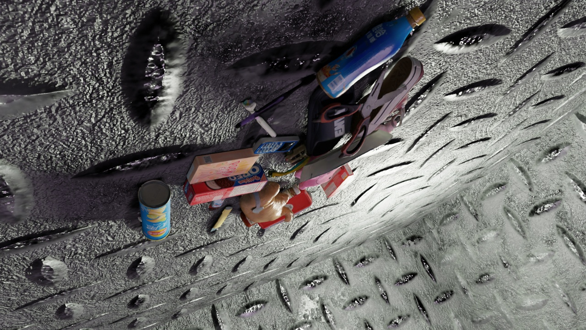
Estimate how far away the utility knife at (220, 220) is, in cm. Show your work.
Opposite edges: (230, 206), (213, 231)
True size across the view ≈ 9.7 cm
Size in the image = sqrt((230 - 213)^2 + (231 - 206)^2) = 30 px
Focal length ≈ 420 px
Depth = focal length * true size / size in the image = 420 * 9.7 / 30 = 135.8 cm
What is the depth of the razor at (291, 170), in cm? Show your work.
Opposite edges: (268, 175), (309, 160)
True size across the view ≈ 11.9 cm
Size in the image = sqrt((309 - 268)^2 + (175 - 160)^2) = 44 px
Depth = focal length * true size / size in the image = 420 * 11.9 / 44 = 113.6 cm
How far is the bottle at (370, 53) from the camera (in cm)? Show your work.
Opposite edges: (321, 88), (422, 12)
True size across the view ≈ 23.4 cm
Size in the image = sqrt((422 - 321)^2 + (88 - 12)^2) = 126 px
Depth = focal length * true size / size in the image = 420 * 23.4 / 126 = 78.0 cm
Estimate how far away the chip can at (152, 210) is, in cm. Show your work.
Opposite edges: (154, 179), (154, 240)
True size across the view ≈ 14.4 cm
Size in the image = 240 - 179 = 61 px
Depth = focal length * true size / size in the image = 420 * 14.4 / 61 = 99.1 cm
